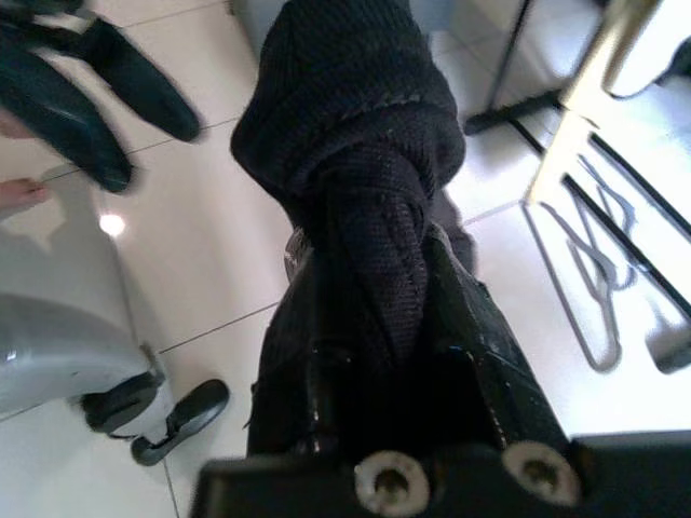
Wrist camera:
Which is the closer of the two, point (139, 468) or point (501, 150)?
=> I'd say point (139, 468).
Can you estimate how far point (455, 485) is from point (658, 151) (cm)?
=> The distance is about 130.6 cm.
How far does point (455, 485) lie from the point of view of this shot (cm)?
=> It's 5.9 cm away.
